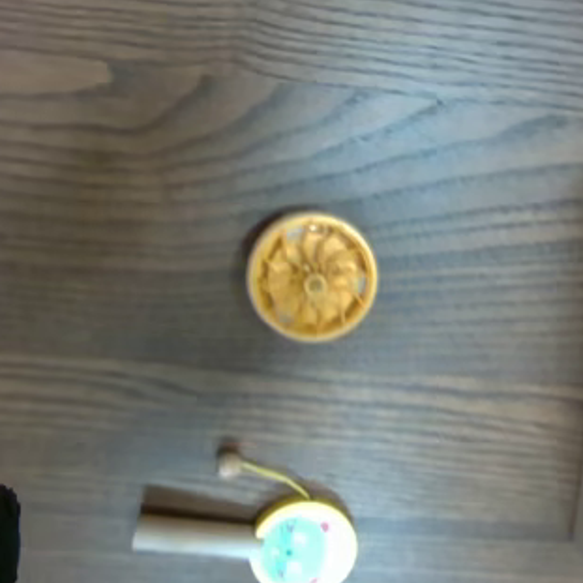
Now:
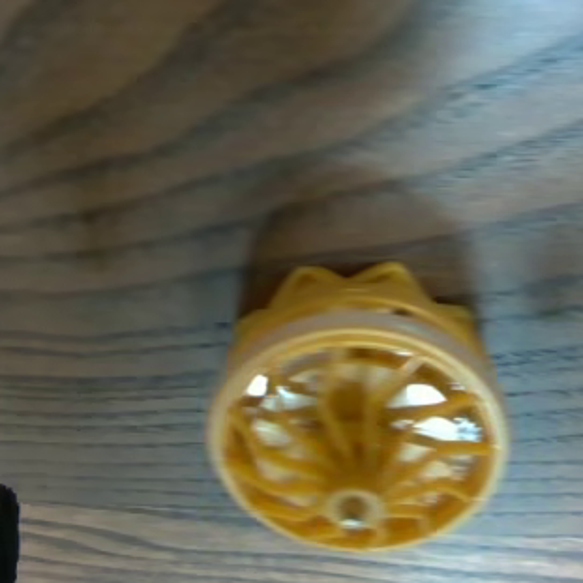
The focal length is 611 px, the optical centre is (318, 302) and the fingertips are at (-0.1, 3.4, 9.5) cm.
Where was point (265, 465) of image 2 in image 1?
[275, 283]
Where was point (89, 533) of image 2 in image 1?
[147, 382]
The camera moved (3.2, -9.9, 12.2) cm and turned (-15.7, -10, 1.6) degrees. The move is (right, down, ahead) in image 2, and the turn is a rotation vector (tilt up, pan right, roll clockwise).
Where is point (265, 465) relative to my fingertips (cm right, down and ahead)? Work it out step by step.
In image 1: (275, 283)
Lens distortion: small
Without the rotation = (275, 283) rotated by (15.7, 10, -1.6) degrees = (380, 109)
Shift in y = 109 − 465 = -356 px
Pixels from centre = 109 − 302 = -193 px
Depth = (focal length × move down − pixels from centre × move ahead) ÷ shift = (611 × (-9.9) − (-193) × 12.2) ÷ (-356) = (-6048.9 − (-2354.6)) ÷ (-356) = -3694.3 ÷ (-356) = 10.4 cm
Right of the camera = (x − centre x) × depth ÷ focal length = (265 − 318) × 10.4 ÷ 611 = -0.9 cm
Down from the camera = (y − centre y) × depth ÷ focal length = (465 − 302) × 10.4 ÷ 611 = 2.8 cm
Offset = (right, down, depth) − fingertips = (-0.9, 2.8, 10.4) − (-0.1, 3.4, 9.5) = (-0.8, -0.6, 0.9) cm
Would closing now pinch that exact spot? maybe
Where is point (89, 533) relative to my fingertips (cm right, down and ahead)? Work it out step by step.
In image 1: (147, 382)
Lens distortion: small
Without the rotation = (147, 382) rotated by (15.7, 10, -1.6) degrees = (258, 216)
Shift in y = 216 − 533 = -317 px
Pixels from centre = 216 − 302 = -86 px
Depth = (focal length × move down − pixels from centre × move ahead) ÷ shift = (611 × (-9.9) − (-86) × 12.2) ÷ (-317) = (-6048.9 − (-1049.2)) ÷ (-317) = -4999.7 ÷ (-317) = 15.8 cm
Right of the camera = (x − centre x) × depth ÷ focal length = (89 − 318) × 15.8 ÷ 611 = -5.9 cm
Down from the camera = (y − centre y) × depth ÷ focal length = (533 − 302) × 15.8 ÷ 611 = 6.0 cm
Offset = (right, down, depth) − fingertips = (-5.9, 6.0, 15.8) − (-0.1, 3.4, 9.5) = (-5.8, 2.6, 6.3) cm
Would closing now pinch that exact spot? no
